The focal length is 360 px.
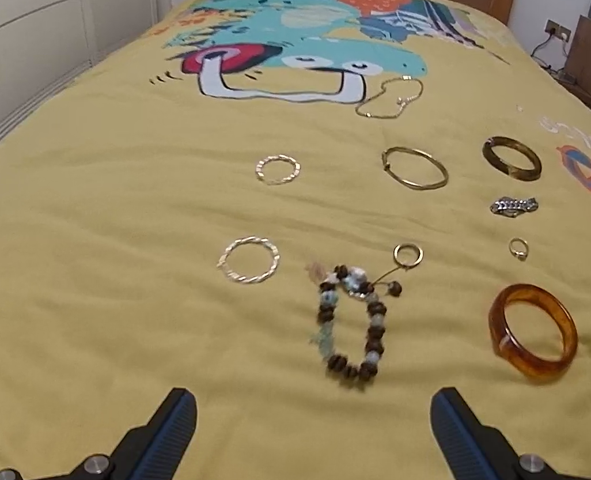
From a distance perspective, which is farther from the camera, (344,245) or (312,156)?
(312,156)

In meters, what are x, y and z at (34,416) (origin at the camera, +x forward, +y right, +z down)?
(0.161, -0.173, 0.104)

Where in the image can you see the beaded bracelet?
(353, 322)

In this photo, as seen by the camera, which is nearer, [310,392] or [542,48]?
[310,392]

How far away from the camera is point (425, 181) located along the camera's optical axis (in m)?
0.31

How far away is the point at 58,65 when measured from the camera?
3.107 ft

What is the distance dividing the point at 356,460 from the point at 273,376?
6.7 cm

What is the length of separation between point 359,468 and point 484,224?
0.735 ft

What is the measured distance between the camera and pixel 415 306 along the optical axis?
220 mm

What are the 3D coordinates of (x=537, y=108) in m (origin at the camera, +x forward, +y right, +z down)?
(0.532, 0.451, -0.274)

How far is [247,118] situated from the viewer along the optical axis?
39.4 cm

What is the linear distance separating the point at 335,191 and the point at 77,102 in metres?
0.55

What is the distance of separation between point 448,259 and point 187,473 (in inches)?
8.88

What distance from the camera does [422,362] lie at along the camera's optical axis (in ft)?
0.63

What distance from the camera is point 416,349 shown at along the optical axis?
0.653 feet

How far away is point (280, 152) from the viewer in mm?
340

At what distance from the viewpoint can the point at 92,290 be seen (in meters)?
0.23

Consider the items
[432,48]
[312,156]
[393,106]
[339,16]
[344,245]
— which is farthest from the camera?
[339,16]
